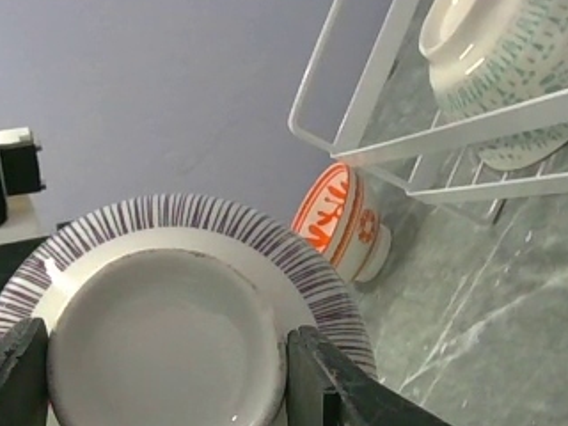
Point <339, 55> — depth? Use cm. About 83.6cm
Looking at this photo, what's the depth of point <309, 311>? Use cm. About 16.4cm
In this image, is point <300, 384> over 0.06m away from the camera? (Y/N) Y
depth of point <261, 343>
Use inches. About 5.8in
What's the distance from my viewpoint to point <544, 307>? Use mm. About 362mm
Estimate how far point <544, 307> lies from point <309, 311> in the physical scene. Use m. About 0.234m
